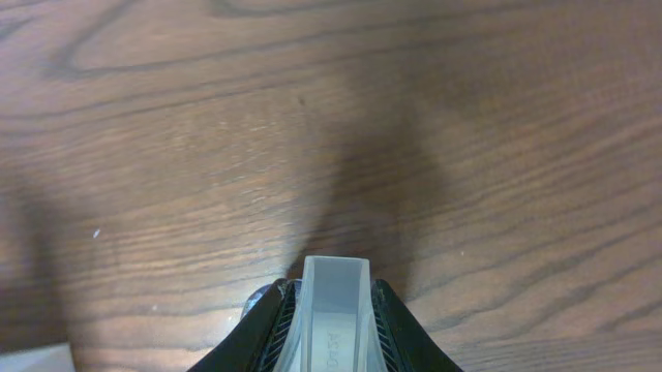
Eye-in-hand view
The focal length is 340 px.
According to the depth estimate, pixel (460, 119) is 21.0 cm from the camera.
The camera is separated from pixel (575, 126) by 20.0 cm.
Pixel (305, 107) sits 22.5 cm from the camera.
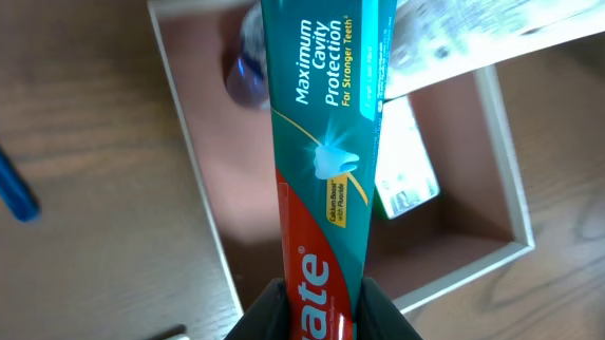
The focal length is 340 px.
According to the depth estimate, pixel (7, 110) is 22.4 cm from the camera.
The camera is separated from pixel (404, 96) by 26.9 cm.
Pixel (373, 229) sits 28.6 cm from the camera.
